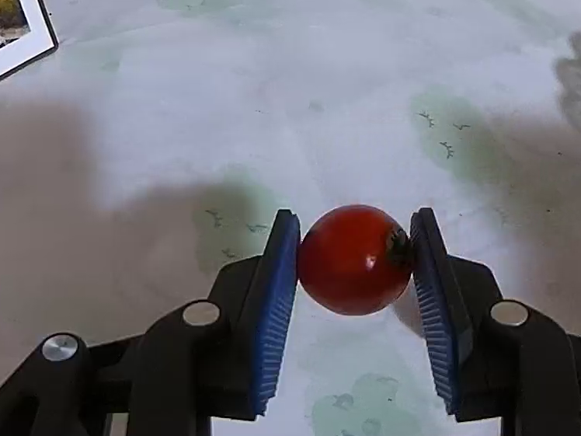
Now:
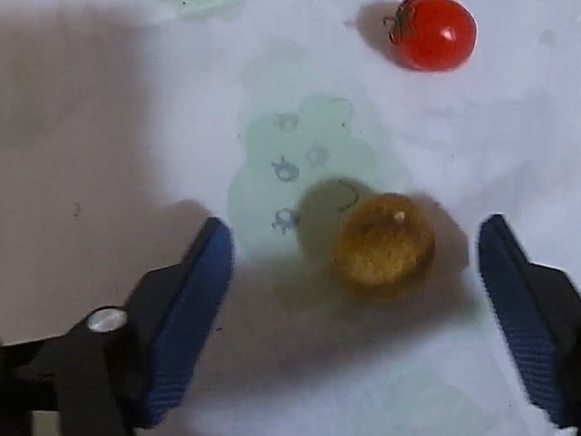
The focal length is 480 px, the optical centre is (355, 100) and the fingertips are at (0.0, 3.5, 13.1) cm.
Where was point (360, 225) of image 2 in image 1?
out of view
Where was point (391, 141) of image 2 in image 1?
[429, 407]
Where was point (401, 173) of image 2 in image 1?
[438, 433]
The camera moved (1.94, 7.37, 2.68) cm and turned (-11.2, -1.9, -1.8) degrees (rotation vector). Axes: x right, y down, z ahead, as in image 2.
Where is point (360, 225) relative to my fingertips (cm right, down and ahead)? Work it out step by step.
In image 1: out of view, so can't triangulate
Depth by eye ≈ 11.1 cm
Right of the camera = (x - centre x) × depth / focal length = (360 - 355) × 11.1 / 480 = 0.1 cm
Down from the camera = (y - centre y) × depth / focal length = (225 - 100) × 11.1 / 480 = 2.9 cm
Offset = (right, down, depth) - fingertips = (0.1, 2.9, 11.1) - (0.0, 3.5, 13.1) = (0.1, -0.6, -2.0) cm
Would closing now pinch that exact spot? maybe
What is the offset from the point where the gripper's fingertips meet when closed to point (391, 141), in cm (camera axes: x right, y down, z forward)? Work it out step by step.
In image 1: (429, 407)
Lens distortion: too large to triangulate
Depth by eye ≈ 14.6 cm
Right of the camera = (x - centre x) × depth / focal length = (391 - 355) × 14.6 / 480 = 1.1 cm
Down from the camera = (y - centre y) × depth / focal length = (141 - 100) × 14.6 / 480 = 1.2 cm
Offset = (right, down, depth) - fingertips = (1.1, 1.2, 14.6) - (0.0, 3.5, 13.1) = (1.1, -2.3, 1.5) cm
Would closing now pinch that exact spot? no
